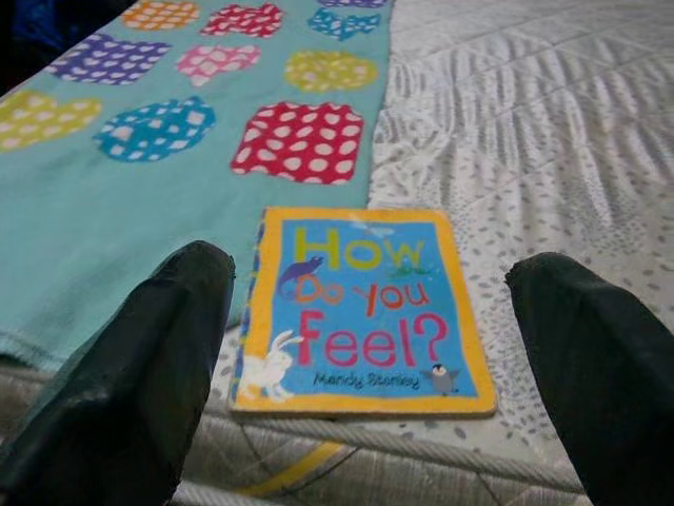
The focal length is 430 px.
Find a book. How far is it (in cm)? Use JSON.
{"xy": [362, 308], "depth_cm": 32.2}
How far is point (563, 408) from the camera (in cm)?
8.0
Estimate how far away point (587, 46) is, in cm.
64.8
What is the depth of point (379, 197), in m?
0.42
